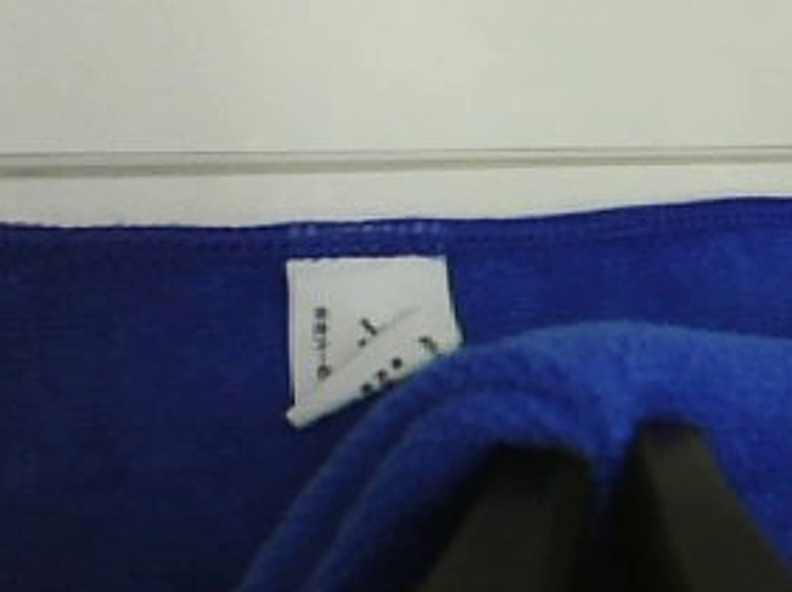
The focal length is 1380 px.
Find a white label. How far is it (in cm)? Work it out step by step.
Location: (369, 343)
Opposite edges: (288, 343), (462, 339)
Span in pixels = √((462 - 288)² + (343 - 339)²) = 174 px
Physical span ≈ 2.7 cm
Depth = focal length × physical span / span in pixels = 1380 × 2.7 / 174 = 21.4 cm
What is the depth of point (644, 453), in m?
0.109
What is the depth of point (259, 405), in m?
0.206
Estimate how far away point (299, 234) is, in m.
0.222
